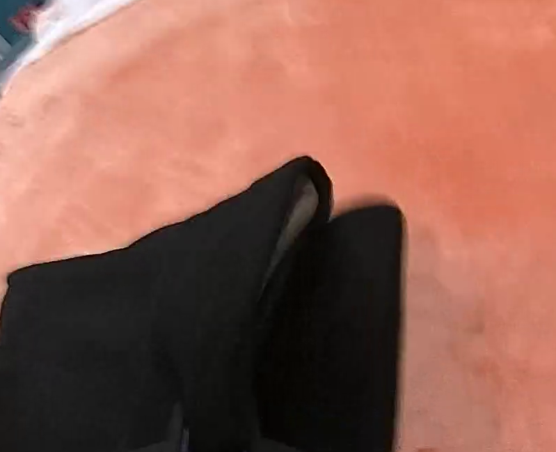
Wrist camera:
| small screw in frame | nope |
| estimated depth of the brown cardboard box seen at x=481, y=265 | not in frame |
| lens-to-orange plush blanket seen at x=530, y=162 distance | 0.23 metres |
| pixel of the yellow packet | not in this picture |
